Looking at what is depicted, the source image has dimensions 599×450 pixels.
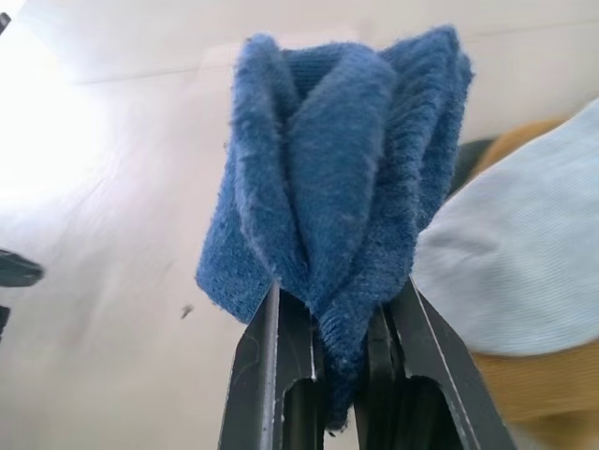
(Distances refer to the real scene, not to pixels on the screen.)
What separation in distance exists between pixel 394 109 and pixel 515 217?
128mm

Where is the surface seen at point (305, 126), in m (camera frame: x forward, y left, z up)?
(0.069, -0.002, 0.018)

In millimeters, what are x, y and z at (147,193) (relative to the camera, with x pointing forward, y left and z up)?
(296, 118, 25)

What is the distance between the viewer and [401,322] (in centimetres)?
6.3

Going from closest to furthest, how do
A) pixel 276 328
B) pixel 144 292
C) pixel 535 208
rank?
pixel 276 328 < pixel 535 208 < pixel 144 292

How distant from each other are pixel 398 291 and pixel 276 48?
0.054 metres

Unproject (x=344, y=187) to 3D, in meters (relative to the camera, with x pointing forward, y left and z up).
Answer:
(0.063, -0.009, 0.007)

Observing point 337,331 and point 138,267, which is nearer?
point 337,331

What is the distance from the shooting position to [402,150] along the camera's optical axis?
0.067 m

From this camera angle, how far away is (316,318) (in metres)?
0.062

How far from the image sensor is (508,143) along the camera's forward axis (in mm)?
205

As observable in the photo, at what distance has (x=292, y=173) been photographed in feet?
0.221

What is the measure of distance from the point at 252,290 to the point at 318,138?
0.141 ft

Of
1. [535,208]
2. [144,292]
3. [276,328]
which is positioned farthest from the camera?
[144,292]

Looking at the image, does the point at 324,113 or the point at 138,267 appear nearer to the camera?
the point at 324,113

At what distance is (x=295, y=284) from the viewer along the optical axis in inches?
2.53

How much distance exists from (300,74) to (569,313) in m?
0.137

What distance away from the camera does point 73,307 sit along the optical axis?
0.269 metres

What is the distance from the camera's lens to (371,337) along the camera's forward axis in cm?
6.2

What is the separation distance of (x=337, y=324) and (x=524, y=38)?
0.274 meters

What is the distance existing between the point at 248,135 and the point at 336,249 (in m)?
0.026

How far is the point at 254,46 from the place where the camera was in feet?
0.245

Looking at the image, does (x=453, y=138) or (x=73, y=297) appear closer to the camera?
(x=453, y=138)
